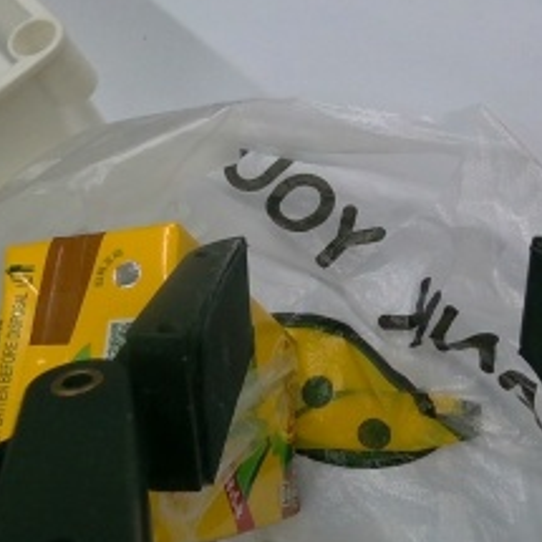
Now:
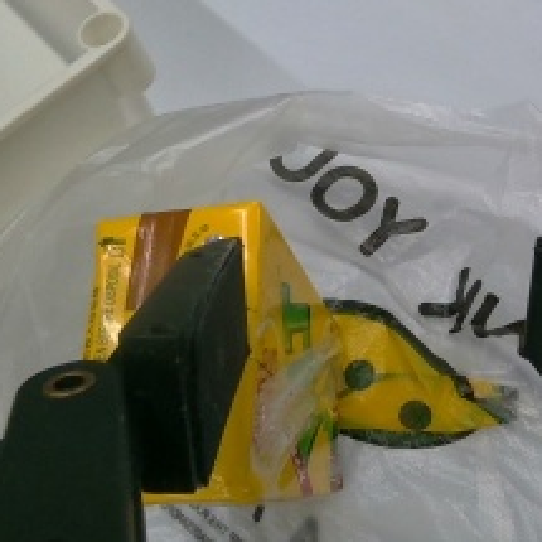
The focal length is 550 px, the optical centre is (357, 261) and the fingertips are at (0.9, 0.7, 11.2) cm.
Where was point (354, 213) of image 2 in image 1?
[310, 222]
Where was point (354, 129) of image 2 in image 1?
[302, 137]
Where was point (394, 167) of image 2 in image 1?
[352, 174]
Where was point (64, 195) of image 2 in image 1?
out of view
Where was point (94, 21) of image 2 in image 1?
[26, 28]
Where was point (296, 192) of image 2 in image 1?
[251, 203]
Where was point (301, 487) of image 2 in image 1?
[237, 524]
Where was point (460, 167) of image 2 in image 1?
[419, 173]
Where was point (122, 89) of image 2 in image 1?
[61, 98]
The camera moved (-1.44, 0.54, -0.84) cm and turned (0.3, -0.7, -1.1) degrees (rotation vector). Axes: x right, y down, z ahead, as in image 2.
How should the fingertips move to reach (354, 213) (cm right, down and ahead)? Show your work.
Match in image 1: (310, 222)
Lens distortion: small
With the camera's turn undone = (310, 222) rotated by (-0.3, 0.7, 1.1) degrees = (318, 224)
Parallax in x = 318 - 354 = -36 px
Pixels from centre = 318 - 357 = -39 px
Depth = (focal length * move right - pixels from centre * move ahead) / parallax = (550 * (-1.44) - (-39) * (-0.84)) / (-36) = (-792 - 32.76) / (-36) = -824.76 / (-36) = 22.9 cm
Right of the camera = (x - centre x) * depth / focal length = (354 - 357) * 22.9 / 550 = -0.1 cm
Down from the camera = (y - centre y) * depth / focal length = (213 - 261) * 22.9 / 550 = -2.0 cm
Offset = (right, down, depth) - fingertips = (-0.1, -2.0, 22.9) - (0.9, 0.7, 11.2) = (-1.0, -2.7, 11.7) cm
Between the fingers? no
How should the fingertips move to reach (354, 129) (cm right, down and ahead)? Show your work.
Match in image 1: (302, 137)
Lens distortion: small
With the camera's turn undone = (302, 137) rotated by (-0.3, 0.7, 1.1) degrees = (311, 139)
Parallax in x = 311 - 354 = -43 px
Pixels from centre = 311 - 357 = -46 px
Depth = (focal length * move right - pixels from centre * move ahead) / parallax = (550 * (-1.44) - (-46) * (-0.84)) / (-43) = (-792 - 38.64) / (-43) = -830.64 / (-43) = 19.3 cm
Right of the camera = (x - centre x) * depth / focal length = (354 - 357) * 19.3 / 550 = -0.1 cm
Down from the camera = (y - centre y) * depth / focal length = (129 - 261) * 19.3 / 550 = -4.6 cm
Offset = (right, down, depth) - fingertips = (-0.1, -4.6, 19.3) - (0.9, 0.7, 11.2) = (-1.0, -5.3, 8.1) cm
Between the fingers? no
